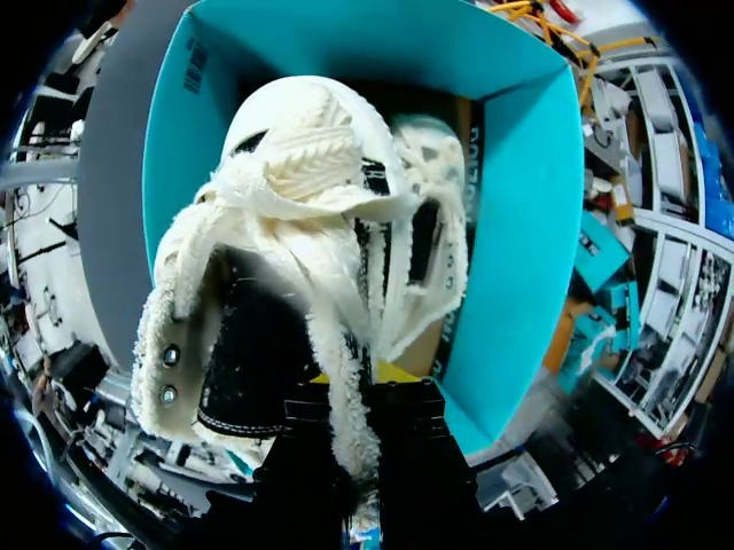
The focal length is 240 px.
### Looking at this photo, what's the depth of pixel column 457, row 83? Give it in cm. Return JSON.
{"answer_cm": 19}

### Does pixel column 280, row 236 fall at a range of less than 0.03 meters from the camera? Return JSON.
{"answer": false}

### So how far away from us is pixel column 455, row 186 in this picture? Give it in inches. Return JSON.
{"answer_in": 7}

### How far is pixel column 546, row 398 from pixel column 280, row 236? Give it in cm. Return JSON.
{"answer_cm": 240}

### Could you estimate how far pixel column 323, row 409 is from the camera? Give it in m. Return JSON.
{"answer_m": 0.07}

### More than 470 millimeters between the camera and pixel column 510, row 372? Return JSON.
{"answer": false}

